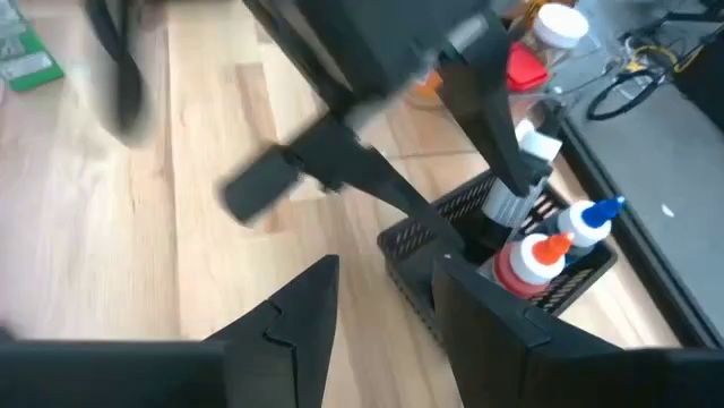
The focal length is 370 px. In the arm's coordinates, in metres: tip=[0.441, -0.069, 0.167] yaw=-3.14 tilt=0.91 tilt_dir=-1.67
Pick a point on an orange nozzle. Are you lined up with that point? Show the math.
Orange nozzle: pixel (551, 248)
Spot straight below the gripper: (340, 359)
Error right in the picture ≈ 0.107 m
Error up in the picture ≈ 0.045 m
Picture right, in the arm's axes = (cos(yaw), sin(yaw)) = (cos(-3.14), sin(-3.14)) = (-1.000, -0.002)
Picture up, in the arm's axes = (-sin(yaw), cos(yaw)) = (0.002, -1.000)
Move = error right · picture right + error up · picture up = 0.107 · (-1.000, -0.002) + 0.045 · (0.002, -1.000) = (-0.107, -0.045) m
New position = tip + move = (0.441, -0.069) + (-0.107, -0.045) = (0.334, -0.114) m
Distance to move = √((-0.107)² + (-0.045)²) = 0.116 m
Lined up (within 0.02 m)? 0.116 ≥ 0.02, so no
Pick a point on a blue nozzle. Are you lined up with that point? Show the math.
Blue nozzle: pixel (602, 211)
Spot straight below the gripper: (340, 359)
Error right in the picture ≈ 0.148 m
Error up in the picture ≈ 0.072 m
Picture right, in the arm's axes = (cos(yaw), sin(yaw)) = (cos(-3.14), sin(-3.14)) = (-1.000, -0.002)
Picture up, in the arm's axes = (-sin(yaw), cos(yaw)) = (0.002, -1.000)
Move = error right · picture right + error up · picture up = 0.148 · (-1.000, -0.002) + 0.072 · (0.002, -1.000) = (-0.148, -0.072) m
New position = tip + move = (0.441, -0.069) + (-0.148, -0.072) = (0.293, -0.141) m
Distance to move = √((-0.148)² + (-0.072)²) = 0.165 m
Lined up (within 0.02 m)? 0.165 ≥ 0.02, so no
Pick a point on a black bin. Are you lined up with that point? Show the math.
Black bin: pixel (405, 241)
Spot straight below the gripper: (340, 359)
Error right in the picture ≈ 0.045 m
Error up in the picture ≈ 0.082 m
Picture right, in the arm's axes = (cos(yaw), sin(yaw)) = (cos(-3.14), sin(-3.14)) = (-1.000, -0.002)
Picture up, in the arm's axes = (-sin(yaw), cos(yaw)) = (0.002, -1.000)
Move = error right · picture right + error up · picture up = 0.045 · (-1.000, -0.002) + 0.082 · (0.002, -1.000) = (-0.045, -0.082) m
New position = tip + move = (0.441, -0.069) + (-0.045, -0.082) = (0.396, -0.151) m
Distance to move = √((-0.045)² + (-0.082)²) = 0.094 m
Lined up (within 0.02 m)? 0.094 ≥ 0.02, so no
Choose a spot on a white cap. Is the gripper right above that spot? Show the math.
White cap: pixel (586, 234)
Spot straight below the gripper: (340, 359)
Error right in the picture ≈ 0.145 m
Error up in the picture ≈ 0.064 m
Picture right, in the arm's axes = (cos(yaw), sin(yaw)) = (cos(-3.14), sin(-3.14)) = (-1.000, -0.002)
Picture up, in the arm's axes = (-sin(yaw), cos(yaw)) = (0.002, -1.000)
Move = error right · picture right + error up · picture up = 0.145 · (-1.000, -0.002) + 0.064 · (0.002, -1.000) = (-0.145, -0.064) m
New position = tip + move = (0.441, -0.069) + (-0.145, -0.064) = (0.296, -0.133) m
Distance to move = √((-0.145)² + (-0.064)²) = 0.158 m
Lined up (within 0.02 m)? 0.158 ≥ 0.02, so no
